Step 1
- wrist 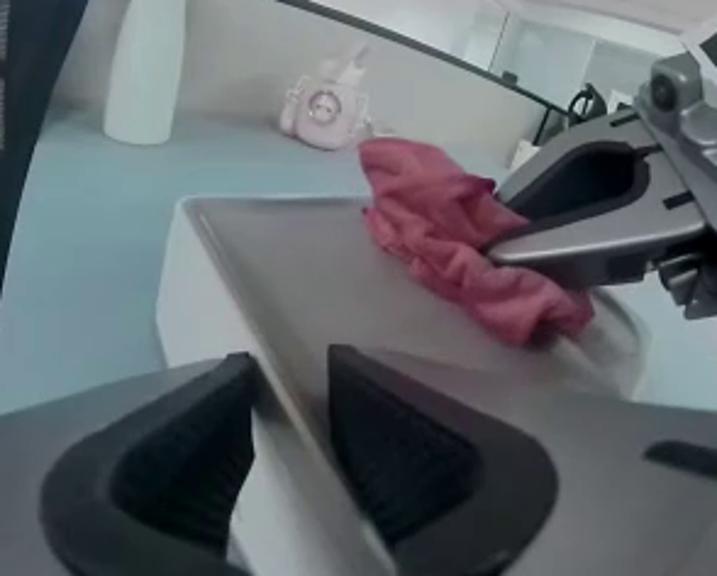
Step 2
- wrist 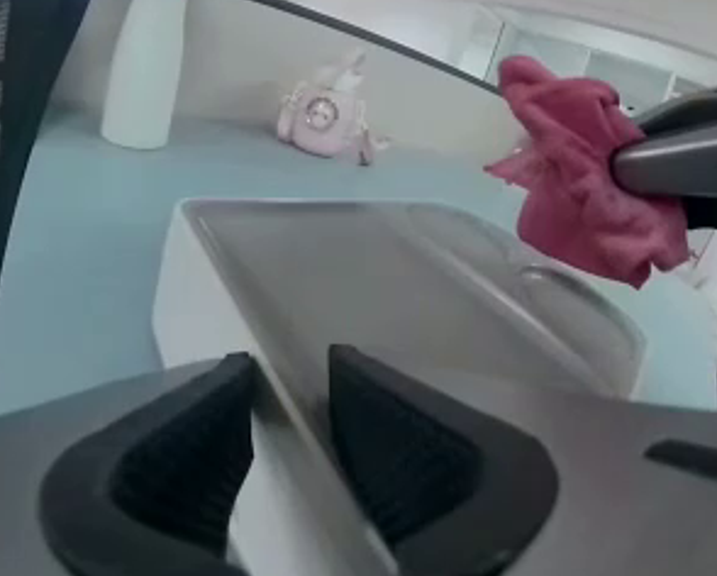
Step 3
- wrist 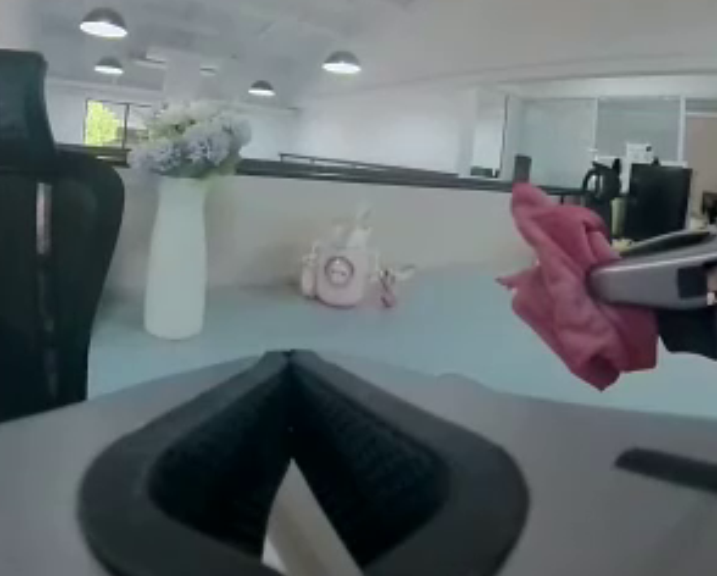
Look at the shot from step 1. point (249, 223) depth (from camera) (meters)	0.16
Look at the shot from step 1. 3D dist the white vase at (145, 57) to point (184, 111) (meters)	0.22
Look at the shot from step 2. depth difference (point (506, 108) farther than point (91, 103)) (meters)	0.76
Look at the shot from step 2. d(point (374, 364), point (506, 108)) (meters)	1.34
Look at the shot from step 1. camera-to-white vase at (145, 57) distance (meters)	0.32
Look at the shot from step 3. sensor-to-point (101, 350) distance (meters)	0.44
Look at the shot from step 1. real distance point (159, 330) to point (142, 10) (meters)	0.37
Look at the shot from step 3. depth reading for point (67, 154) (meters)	0.37
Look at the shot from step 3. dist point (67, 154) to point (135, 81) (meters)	5.74
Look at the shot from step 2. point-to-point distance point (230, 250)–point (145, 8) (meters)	0.37
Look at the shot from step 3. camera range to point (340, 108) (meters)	5.04
